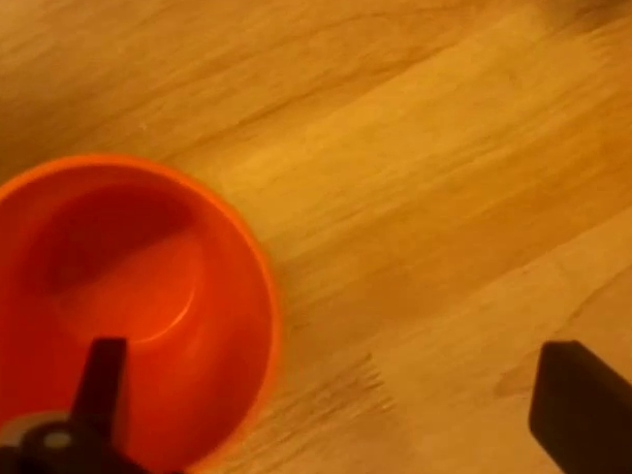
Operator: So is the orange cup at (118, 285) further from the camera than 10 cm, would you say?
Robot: Yep
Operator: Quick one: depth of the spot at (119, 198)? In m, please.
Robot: Looks like 0.236 m.
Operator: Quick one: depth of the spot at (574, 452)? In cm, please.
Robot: Depth: 15.2 cm.
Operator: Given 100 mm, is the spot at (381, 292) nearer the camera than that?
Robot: Nope
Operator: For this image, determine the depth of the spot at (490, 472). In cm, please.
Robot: Maybe 27.9 cm.
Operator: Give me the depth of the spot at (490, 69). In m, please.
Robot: I'd estimate 0.262 m.
